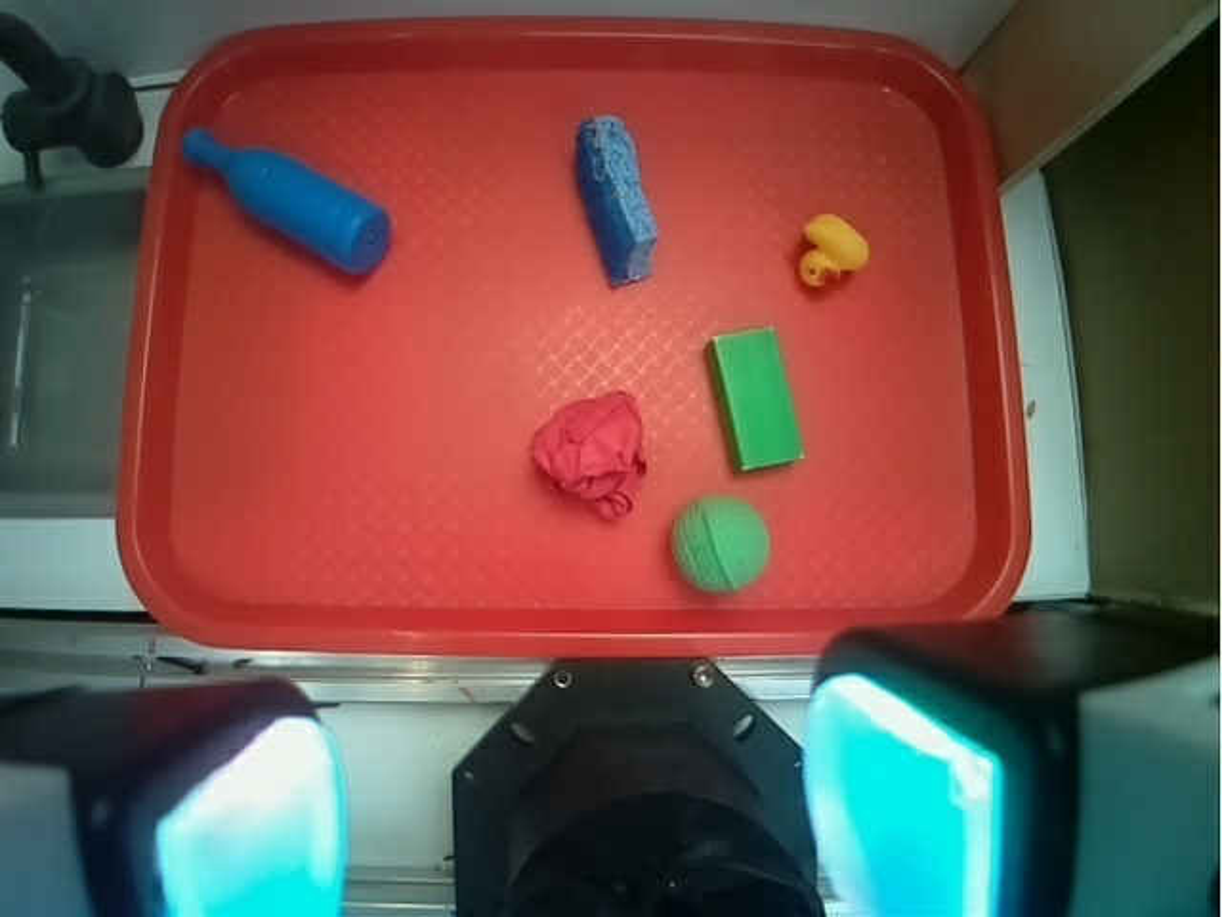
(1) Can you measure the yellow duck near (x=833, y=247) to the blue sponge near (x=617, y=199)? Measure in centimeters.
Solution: 10 cm
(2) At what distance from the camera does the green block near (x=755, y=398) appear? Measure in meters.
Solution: 0.27 m
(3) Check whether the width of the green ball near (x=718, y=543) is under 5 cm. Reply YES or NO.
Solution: YES
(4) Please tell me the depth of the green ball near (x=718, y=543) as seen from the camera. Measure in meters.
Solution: 0.24 m
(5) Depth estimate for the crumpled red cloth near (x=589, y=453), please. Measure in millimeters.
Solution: 244 mm
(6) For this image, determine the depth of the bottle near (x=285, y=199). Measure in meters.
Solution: 0.27 m
